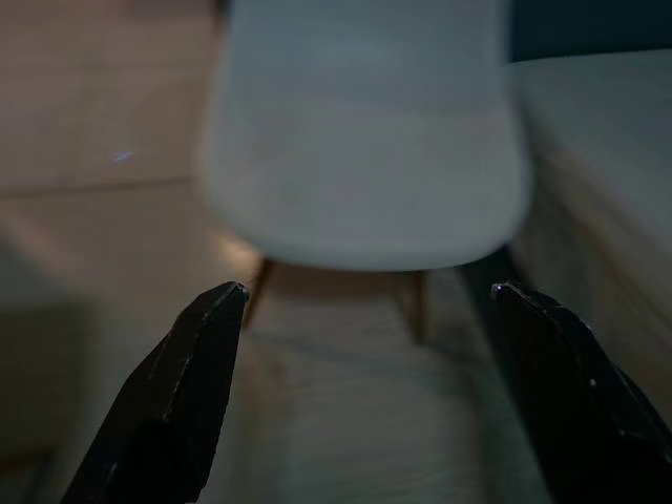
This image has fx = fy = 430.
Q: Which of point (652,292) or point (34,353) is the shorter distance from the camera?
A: point (652,292)
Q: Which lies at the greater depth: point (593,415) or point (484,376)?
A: point (484,376)
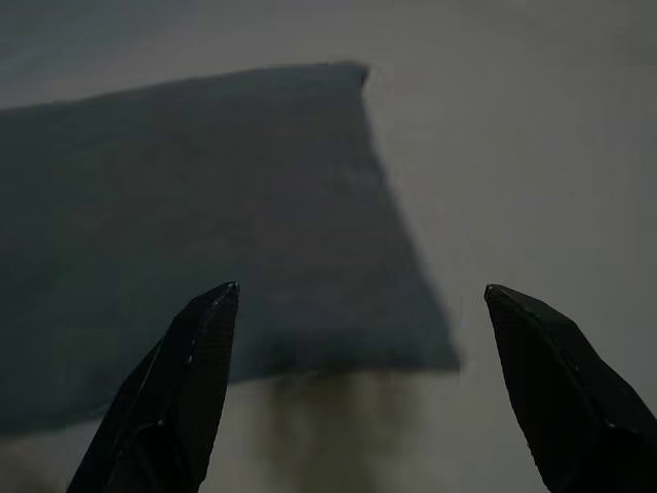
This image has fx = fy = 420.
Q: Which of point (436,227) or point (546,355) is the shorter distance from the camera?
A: point (546,355)
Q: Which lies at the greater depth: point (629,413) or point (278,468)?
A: point (278,468)
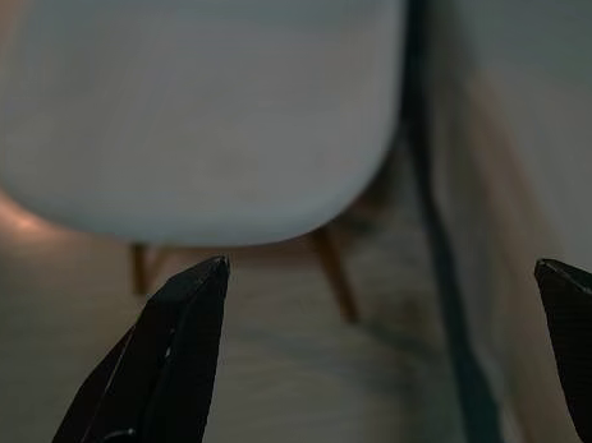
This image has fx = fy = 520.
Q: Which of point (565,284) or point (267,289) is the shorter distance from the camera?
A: point (565,284)
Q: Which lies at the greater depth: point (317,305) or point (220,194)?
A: point (317,305)
